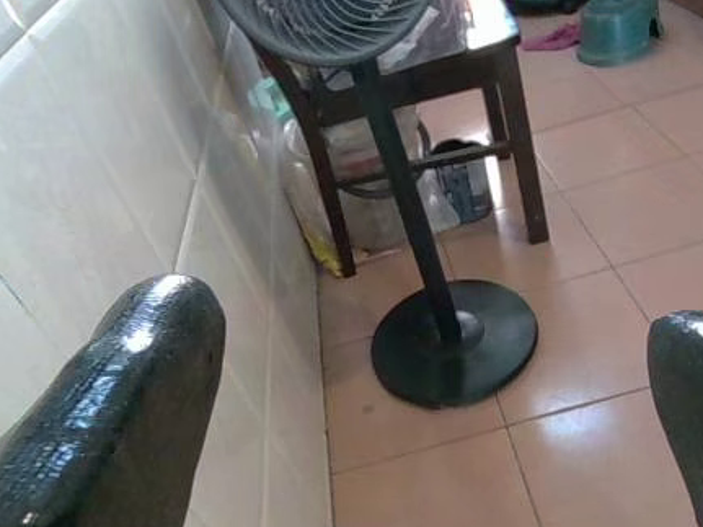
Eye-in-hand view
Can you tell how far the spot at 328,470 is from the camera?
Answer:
Looks like 97.7 cm.
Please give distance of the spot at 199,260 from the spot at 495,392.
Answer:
My estimate is 52.5 cm.
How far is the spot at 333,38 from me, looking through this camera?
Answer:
It's about 71.0 cm away.
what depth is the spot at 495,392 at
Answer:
101.0 cm, roughly.
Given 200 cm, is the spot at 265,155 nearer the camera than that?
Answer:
yes
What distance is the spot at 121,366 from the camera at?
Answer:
About 7.5 cm from the camera.
